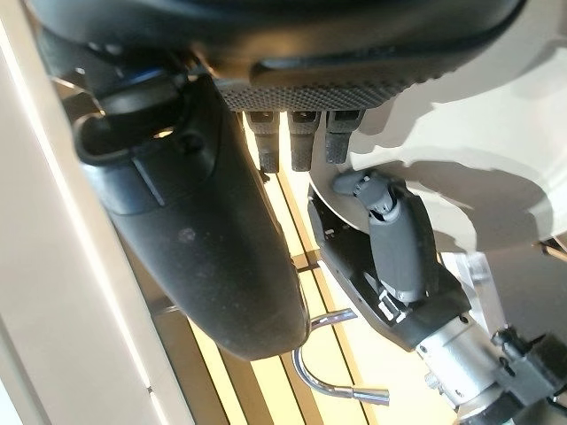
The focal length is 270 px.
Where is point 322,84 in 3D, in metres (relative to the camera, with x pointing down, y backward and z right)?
(-0.032, -0.062, 0.009)

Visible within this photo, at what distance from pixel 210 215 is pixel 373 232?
0.509 ft

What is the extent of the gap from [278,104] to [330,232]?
15.3 centimetres

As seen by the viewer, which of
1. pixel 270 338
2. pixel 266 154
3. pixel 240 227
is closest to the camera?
pixel 240 227

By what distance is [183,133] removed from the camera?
4.7 cm

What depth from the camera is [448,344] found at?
0.644 feet

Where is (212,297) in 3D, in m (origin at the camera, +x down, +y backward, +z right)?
(0.019, -0.066, -0.017)

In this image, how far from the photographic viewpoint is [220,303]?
68 mm

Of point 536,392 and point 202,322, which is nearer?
point 202,322

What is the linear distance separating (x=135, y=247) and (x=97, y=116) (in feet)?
0.087

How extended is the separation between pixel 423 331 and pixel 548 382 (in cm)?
8.6

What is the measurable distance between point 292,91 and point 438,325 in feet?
0.656

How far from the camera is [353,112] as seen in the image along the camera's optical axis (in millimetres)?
123

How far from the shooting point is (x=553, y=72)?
6.95 inches

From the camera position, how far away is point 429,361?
20.3 cm

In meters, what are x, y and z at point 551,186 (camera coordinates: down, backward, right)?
(-0.026, -0.199, 0.200)

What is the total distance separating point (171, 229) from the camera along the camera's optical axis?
0.053m

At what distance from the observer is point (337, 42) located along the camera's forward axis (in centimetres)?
4.4

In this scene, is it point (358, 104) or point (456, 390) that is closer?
point (358, 104)

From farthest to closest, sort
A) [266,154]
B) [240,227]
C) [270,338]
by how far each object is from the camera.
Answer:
[266,154] > [270,338] > [240,227]

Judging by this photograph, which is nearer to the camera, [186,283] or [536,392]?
[186,283]

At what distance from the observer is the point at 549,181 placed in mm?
198

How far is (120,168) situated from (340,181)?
17.8cm
